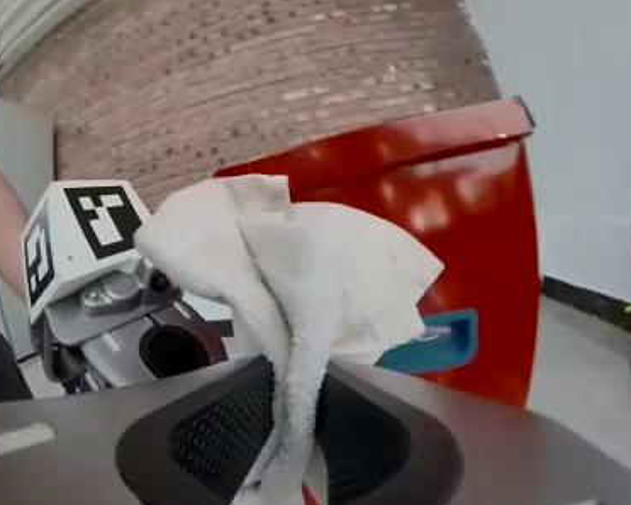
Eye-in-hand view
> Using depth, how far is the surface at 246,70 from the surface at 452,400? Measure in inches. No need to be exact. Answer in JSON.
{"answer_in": 56}
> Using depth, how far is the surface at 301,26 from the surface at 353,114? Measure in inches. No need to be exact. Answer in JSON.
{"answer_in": 22}
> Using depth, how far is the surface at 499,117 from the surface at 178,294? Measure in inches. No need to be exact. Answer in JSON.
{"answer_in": 10}
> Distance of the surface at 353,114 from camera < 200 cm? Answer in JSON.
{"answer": true}
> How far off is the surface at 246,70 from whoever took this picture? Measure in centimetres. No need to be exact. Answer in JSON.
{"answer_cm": 107}
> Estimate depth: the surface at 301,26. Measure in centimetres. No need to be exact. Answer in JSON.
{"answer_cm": 101}
